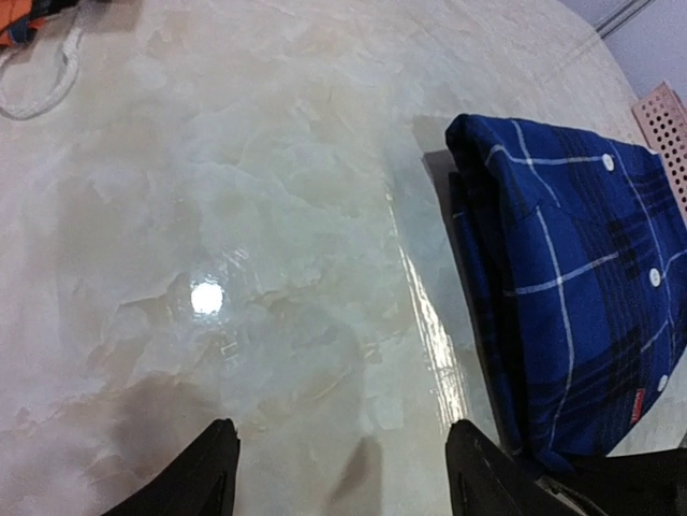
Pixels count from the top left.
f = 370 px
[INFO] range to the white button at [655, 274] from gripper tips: 239 mm
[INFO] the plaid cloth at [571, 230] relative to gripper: 117 mm right, then 29 mm up, then 89 mm forward
